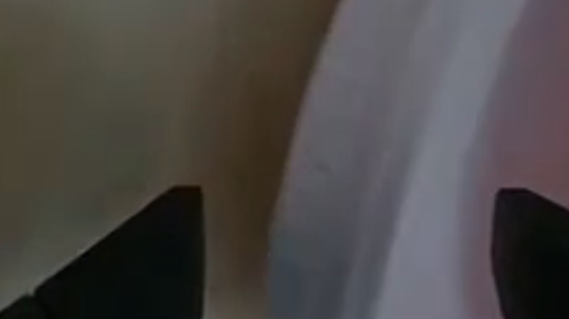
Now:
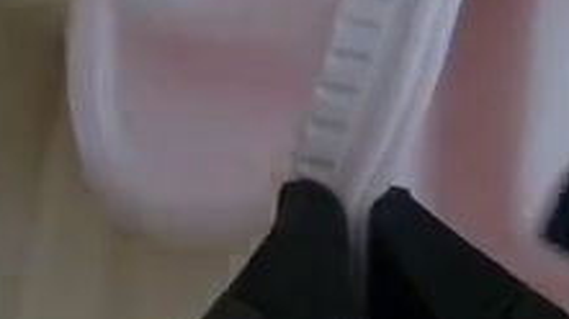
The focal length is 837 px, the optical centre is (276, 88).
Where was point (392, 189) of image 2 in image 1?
on the gripper
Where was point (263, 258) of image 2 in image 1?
on the gripper
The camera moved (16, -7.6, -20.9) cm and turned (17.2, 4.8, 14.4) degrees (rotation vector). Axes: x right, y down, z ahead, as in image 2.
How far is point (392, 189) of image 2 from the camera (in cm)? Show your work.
Same point in image 1: it moves with the camera, so can't triangulate
Depth by eye ≈ 10.2 cm
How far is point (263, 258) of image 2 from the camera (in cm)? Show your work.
Same point in image 1: it moves with the camera, so can't triangulate
Depth by eye ≈ 8.3 cm
